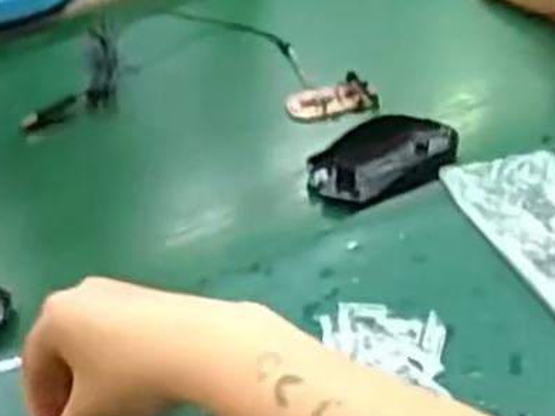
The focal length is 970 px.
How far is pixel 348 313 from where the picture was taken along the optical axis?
55.9 cm

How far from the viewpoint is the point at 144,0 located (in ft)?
2.99

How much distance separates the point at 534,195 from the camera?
0.63 meters

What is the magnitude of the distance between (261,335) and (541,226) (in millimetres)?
282

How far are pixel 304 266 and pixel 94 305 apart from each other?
0.20m

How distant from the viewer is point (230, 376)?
1.238ft

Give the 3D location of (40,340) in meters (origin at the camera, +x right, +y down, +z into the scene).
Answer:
(-0.114, 0.063, 0.455)

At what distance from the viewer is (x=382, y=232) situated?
0.63m

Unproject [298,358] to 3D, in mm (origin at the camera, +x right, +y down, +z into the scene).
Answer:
(8, 58, 370)

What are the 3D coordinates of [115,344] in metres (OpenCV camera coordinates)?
(-0.070, 0.059, 0.414)

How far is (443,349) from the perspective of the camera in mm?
543

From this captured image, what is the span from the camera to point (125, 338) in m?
0.41

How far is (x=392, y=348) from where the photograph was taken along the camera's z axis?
53.4cm

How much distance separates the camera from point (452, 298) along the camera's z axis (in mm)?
574
